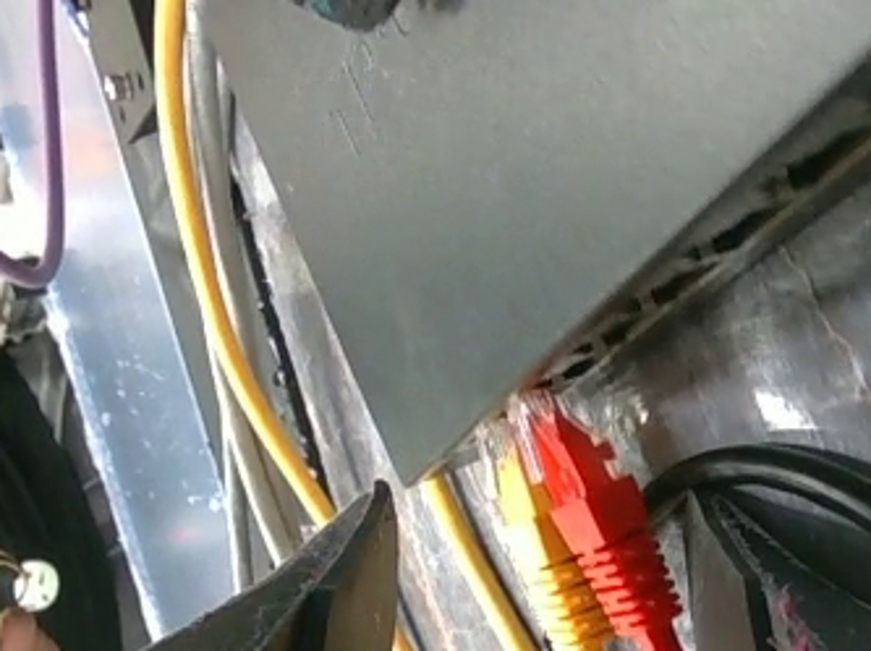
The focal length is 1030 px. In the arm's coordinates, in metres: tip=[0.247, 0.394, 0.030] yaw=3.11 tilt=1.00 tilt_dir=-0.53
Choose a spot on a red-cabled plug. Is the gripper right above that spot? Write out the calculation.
Red-cabled plug: pixel (600, 513)
Going straight down, the gripper lands at: (561, 514)
Error right in the picture ~ 0.007 m
Error up in the picture ~ 0.003 m
Picture right, in the arm's axes = (cos(yaw), sin(yaw)) = (cos(3.11), sin(3.11)) = (-1.000, 0.032)
Picture up, in the arm's axes = (-sin(yaw), cos(yaw)) = (-0.032, -1.000)
Move = error right * picture right + error up * picture up = 0.007 * (-1.000, 0.032) + 0.003 * (-0.032, -1.000) = (-0.007, -0.003) m
New position = tip + move = (0.247, 0.394) + (-0.007, -0.003) = (0.240, 0.391) m
Distance to move = sqrt((-0.007)**2 + (-0.003)**2) = 0.008 m
Lined up (within 0.02 m)? 0.008 < 0.02, so yes
